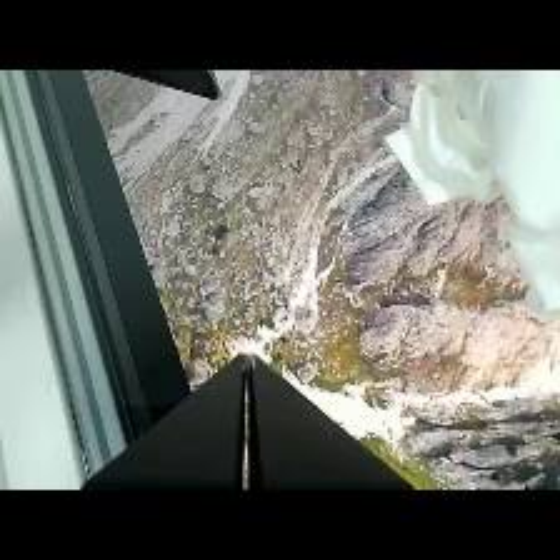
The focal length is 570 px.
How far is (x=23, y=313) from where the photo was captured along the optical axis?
0.56 meters

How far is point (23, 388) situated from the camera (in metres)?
0.53

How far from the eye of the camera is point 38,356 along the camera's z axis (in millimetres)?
534
